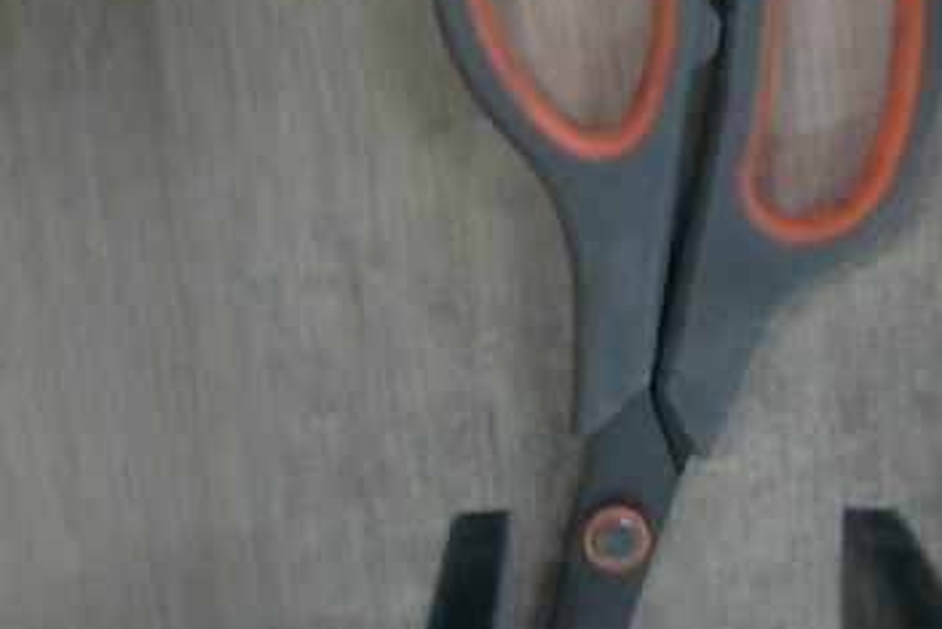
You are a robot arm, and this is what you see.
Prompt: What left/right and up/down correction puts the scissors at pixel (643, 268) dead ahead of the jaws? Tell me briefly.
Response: Adjust 0.3 centimetres left and 3.3 centimetres up.

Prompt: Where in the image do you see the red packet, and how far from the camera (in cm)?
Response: I don't see the red packet anywhere in the frame.

